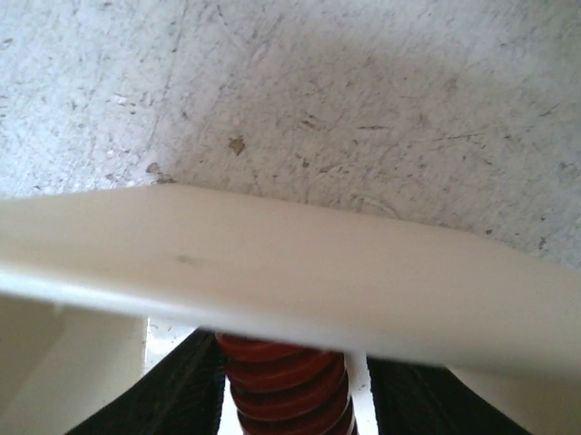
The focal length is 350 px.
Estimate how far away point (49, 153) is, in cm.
9.4
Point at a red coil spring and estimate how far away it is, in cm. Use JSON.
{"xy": [289, 389], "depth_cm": 8.6}
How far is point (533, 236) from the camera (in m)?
0.097
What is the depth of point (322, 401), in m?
0.088
